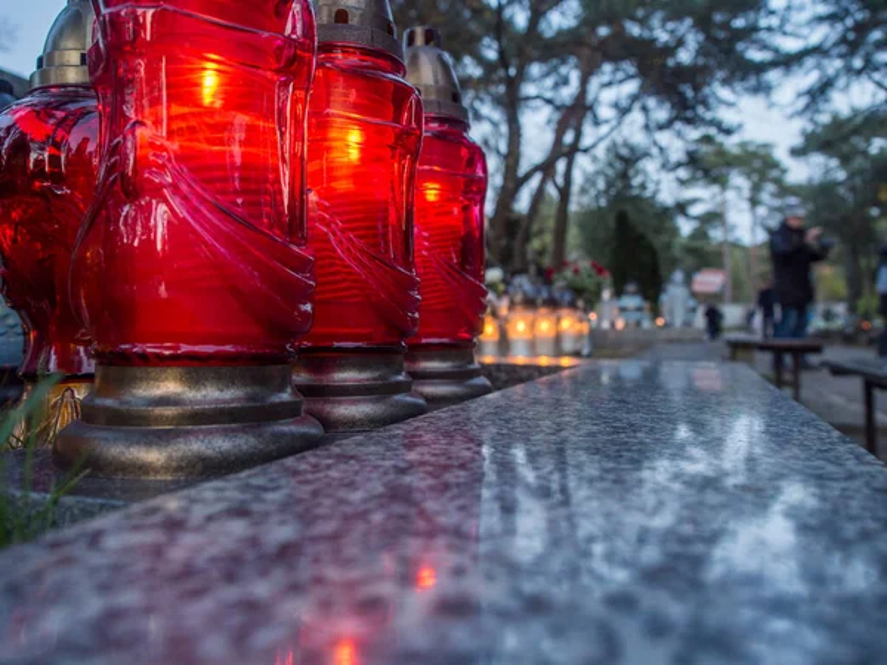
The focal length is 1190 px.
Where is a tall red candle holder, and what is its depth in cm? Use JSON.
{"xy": [447, 234], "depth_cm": 93.6}
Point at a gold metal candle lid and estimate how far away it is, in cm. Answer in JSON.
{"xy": [433, 74], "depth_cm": 91.8}
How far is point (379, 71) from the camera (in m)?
0.815
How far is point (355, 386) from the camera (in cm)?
80.5
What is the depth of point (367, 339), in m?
0.817
